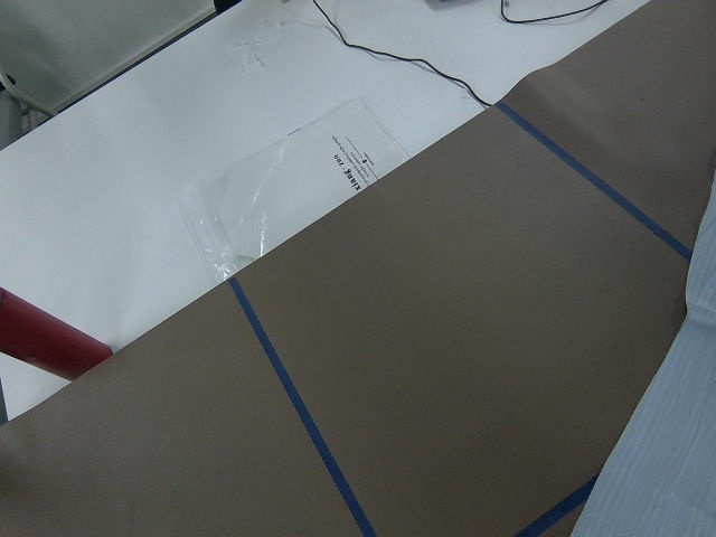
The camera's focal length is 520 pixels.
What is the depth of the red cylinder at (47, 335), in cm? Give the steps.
Real span ≈ 6.2 cm
Opposite edges: (31, 365), (57, 319)
Apparent span = √((57 − 31)² + (365 − 319)²) = 53 px
Distance = focal length × real span ÷ apparent span = 520 × 6.2 ÷ 53 = 60.8 cm
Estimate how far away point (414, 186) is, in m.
0.63
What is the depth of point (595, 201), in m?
0.56
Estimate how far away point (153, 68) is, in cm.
105.7
